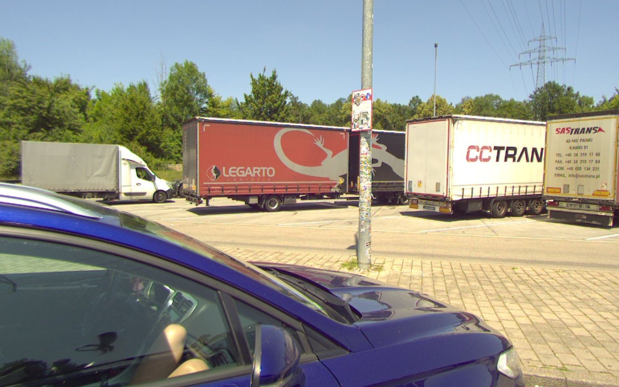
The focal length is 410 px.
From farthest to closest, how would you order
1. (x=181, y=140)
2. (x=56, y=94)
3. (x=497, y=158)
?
1. (x=56, y=94)
2. (x=181, y=140)
3. (x=497, y=158)

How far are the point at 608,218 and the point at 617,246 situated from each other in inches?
309

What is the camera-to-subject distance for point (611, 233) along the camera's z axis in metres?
12.8

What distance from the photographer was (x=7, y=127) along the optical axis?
36.4m

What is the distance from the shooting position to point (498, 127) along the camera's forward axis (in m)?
17.1

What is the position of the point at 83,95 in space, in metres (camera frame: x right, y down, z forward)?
(-24.51, -10.25, 44.62)

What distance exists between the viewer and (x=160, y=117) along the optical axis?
147 feet

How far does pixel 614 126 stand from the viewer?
13993 millimetres

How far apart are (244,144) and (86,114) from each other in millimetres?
32627

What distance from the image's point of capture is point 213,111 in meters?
42.1

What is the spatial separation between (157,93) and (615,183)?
45.4 m

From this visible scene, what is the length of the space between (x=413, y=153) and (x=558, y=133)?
18.0 feet

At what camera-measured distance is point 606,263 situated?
7745 mm

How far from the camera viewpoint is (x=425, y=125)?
655 inches

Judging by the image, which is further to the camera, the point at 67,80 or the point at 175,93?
the point at 67,80

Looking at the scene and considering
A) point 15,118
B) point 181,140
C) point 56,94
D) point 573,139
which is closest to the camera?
point 573,139

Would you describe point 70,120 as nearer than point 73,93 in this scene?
Yes

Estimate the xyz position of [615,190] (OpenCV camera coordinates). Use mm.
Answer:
(10822, -111, 14525)

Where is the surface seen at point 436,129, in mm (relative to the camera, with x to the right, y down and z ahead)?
(4983, -2434, 16144)

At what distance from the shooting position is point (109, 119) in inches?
1541

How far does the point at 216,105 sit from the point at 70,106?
1395 centimetres

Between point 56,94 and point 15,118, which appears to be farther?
point 56,94

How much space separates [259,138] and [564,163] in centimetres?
1238
